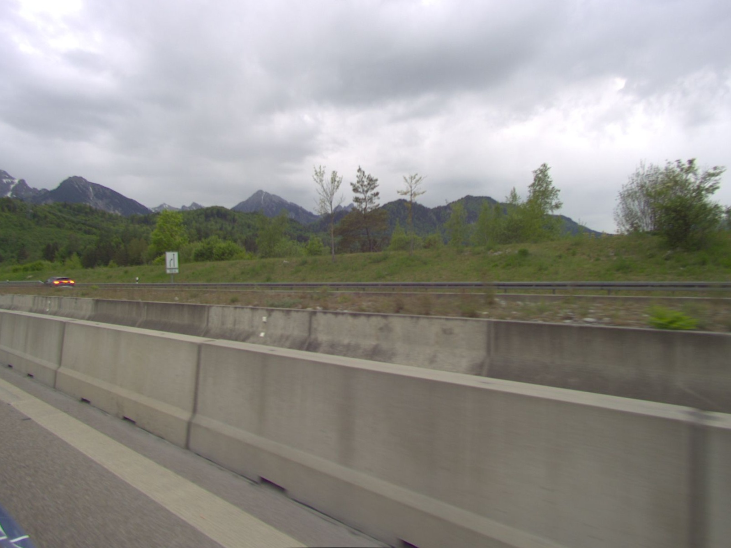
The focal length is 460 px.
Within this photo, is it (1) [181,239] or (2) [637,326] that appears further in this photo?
(1) [181,239]

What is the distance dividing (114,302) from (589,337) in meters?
13.6

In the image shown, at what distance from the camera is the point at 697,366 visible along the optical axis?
484cm

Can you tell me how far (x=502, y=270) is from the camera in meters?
26.9

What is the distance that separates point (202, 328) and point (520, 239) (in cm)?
2818

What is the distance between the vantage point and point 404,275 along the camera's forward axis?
30.2 m

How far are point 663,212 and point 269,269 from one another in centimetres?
2936

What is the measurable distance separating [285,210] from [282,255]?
5.33 metres

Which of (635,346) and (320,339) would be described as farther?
(320,339)

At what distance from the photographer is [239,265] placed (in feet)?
151

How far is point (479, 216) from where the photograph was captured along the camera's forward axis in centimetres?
3440

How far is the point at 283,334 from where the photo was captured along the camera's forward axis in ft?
29.0

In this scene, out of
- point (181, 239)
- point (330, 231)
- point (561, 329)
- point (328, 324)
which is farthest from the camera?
point (181, 239)

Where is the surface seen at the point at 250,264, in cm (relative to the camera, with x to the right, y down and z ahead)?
(-1147, -96, 4494)

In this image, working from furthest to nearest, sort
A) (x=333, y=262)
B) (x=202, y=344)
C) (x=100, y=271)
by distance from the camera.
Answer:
(x=100, y=271)
(x=333, y=262)
(x=202, y=344)

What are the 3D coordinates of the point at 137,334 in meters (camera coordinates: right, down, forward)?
(-6.17, 1.61, 12.07)

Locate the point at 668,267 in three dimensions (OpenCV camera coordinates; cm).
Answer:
(1405, -30, 2188)

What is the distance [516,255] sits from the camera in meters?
28.2

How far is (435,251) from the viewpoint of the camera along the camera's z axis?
33.7 meters

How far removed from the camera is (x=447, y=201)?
4089cm

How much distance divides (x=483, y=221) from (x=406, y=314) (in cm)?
2909

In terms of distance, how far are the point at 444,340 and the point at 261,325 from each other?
14.0 feet

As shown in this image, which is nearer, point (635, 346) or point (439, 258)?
point (635, 346)
